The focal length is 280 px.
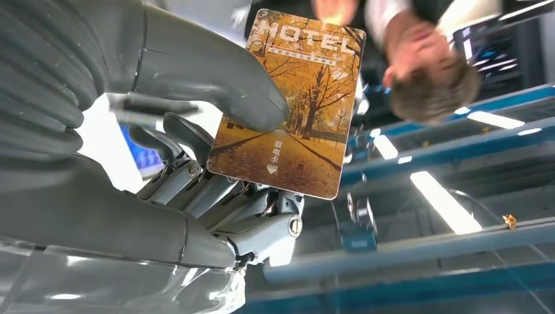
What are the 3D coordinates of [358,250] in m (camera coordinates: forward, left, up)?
(2.158, -0.630, -0.696)

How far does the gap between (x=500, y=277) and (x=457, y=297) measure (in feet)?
0.95

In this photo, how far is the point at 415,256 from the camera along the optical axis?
2.13 meters

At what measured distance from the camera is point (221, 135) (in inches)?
4.94

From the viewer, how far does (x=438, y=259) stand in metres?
2.11

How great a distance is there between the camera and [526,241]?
1956 millimetres

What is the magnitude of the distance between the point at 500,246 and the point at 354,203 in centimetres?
105.6

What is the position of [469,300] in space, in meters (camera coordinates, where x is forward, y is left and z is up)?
(1.818, -1.256, -0.916)

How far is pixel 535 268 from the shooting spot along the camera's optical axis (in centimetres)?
174.8

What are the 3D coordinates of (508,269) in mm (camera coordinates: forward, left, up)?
(1780, -1475, -700)

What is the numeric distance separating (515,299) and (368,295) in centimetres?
87.3

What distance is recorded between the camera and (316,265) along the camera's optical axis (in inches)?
90.20

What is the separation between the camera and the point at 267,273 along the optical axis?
2.42 meters

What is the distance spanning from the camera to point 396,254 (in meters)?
2.15

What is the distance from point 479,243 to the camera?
6.647 ft

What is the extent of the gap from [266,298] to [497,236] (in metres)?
1.76
